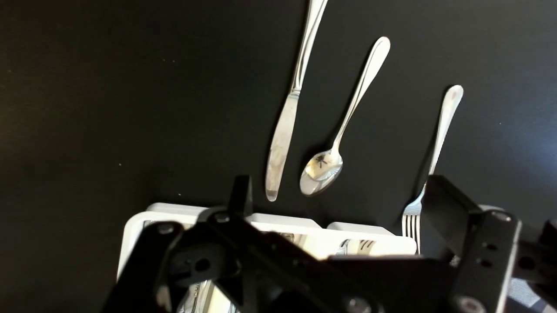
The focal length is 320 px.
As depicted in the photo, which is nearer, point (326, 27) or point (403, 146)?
point (326, 27)

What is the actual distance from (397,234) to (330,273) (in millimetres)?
346

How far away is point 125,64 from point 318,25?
16.0 cm

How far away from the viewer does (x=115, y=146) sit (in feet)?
0.876

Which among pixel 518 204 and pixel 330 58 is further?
pixel 518 204

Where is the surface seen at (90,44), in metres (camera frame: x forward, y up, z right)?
(0.236, 0.084, -0.140)

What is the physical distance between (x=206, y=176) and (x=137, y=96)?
91mm

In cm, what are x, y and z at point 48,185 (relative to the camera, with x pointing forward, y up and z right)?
(26.4, -2.3, -19.2)

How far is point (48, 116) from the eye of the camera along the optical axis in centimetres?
24.6

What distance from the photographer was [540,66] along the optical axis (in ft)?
1.168

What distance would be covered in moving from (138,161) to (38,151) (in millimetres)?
73

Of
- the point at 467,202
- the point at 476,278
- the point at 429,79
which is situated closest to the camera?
the point at 476,278

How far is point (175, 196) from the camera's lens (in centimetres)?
29.7

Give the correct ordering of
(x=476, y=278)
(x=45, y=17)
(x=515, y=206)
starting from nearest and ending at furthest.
(x=476, y=278) → (x=45, y=17) → (x=515, y=206)

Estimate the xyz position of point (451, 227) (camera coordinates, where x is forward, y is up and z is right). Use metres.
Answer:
(0.135, -0.030, 0.072)

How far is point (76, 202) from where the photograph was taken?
0.275 metres

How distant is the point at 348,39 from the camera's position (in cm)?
28.7

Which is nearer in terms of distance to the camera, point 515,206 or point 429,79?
point 429,79

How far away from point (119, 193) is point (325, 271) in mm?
254

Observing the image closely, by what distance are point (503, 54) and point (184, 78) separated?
1.067 ft

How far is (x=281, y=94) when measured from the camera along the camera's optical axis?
0.289 metres

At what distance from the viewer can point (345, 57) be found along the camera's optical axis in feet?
0.960

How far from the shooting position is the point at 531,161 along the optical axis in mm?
407
